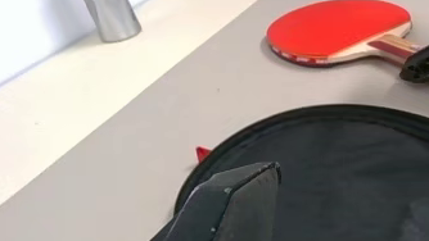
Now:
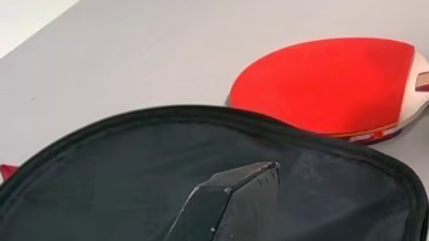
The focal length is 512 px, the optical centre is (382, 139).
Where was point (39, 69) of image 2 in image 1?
[222, 63]
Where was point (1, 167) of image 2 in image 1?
[198, 149]
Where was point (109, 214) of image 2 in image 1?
[288, 204]
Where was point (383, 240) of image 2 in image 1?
out of view
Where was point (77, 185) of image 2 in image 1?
hidden
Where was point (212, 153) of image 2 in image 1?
[382, 154]
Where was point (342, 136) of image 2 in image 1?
out of view
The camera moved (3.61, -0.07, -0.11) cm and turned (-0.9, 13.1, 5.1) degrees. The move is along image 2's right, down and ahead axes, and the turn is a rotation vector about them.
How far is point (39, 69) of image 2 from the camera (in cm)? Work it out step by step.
In image 1: (222, 63)
Lens distortion: too large to triangulate
Depth ~ 49.3 cm
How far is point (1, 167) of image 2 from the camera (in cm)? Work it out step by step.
In image 1: (198, 149)
Lens distortion: too large to triangulate
Depth ~ 33.6 cm
